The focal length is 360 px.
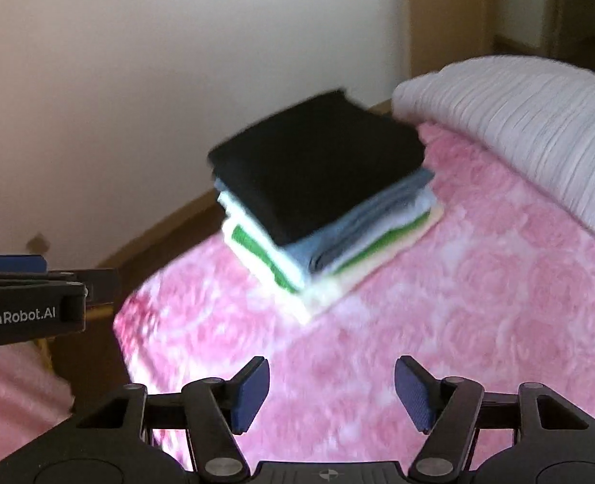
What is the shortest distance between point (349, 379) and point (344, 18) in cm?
156.5

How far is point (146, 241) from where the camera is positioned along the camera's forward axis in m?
1.55

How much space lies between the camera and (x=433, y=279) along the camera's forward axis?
50.5 cm

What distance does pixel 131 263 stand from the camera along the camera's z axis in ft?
5.06

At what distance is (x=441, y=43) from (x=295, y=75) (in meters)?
0.84

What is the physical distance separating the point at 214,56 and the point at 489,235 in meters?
1.20

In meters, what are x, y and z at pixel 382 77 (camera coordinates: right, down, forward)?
(0.434, -0.887, 1.735)

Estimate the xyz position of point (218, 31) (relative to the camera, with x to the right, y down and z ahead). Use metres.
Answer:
(-0.319, -0.816, 1.195)

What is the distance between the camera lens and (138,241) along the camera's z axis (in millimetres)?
1522

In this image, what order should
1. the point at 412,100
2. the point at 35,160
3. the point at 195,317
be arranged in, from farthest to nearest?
1. the point at 35,160
2. the point at 412,100
3. the point at 195,317

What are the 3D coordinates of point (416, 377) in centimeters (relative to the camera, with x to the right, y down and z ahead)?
(3.7, 4.2, 10.1)

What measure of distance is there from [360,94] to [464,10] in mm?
791

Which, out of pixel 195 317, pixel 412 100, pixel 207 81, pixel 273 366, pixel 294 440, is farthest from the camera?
pixel 207 81

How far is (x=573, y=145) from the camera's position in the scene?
0.50m

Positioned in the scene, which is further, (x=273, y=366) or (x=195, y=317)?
(x=195, y=317)

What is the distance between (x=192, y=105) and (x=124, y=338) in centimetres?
106.0

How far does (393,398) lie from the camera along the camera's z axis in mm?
400

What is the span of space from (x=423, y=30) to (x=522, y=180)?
1324mm

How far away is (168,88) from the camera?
4.044ft

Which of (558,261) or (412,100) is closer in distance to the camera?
(558,261)

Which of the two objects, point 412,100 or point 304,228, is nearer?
point 304,228

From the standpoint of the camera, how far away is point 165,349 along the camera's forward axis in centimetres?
50.7

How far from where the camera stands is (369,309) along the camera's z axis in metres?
0.49
